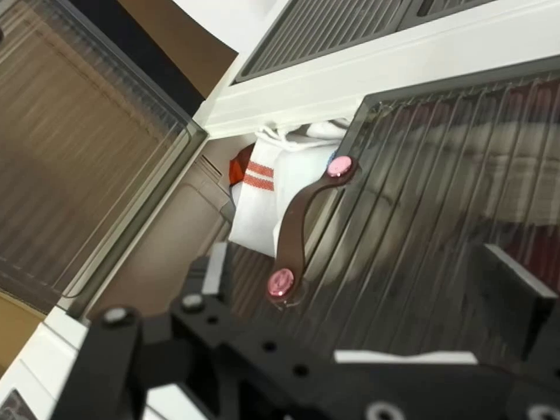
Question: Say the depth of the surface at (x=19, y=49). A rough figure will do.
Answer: about 334 millimeters

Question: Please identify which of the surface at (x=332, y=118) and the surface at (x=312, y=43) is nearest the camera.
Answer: the surface at (x=332, y=118)

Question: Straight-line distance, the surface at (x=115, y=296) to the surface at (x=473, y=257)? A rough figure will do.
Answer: about 305 millimeters

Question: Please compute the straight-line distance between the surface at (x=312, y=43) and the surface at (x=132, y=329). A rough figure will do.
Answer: about 350 millimeters

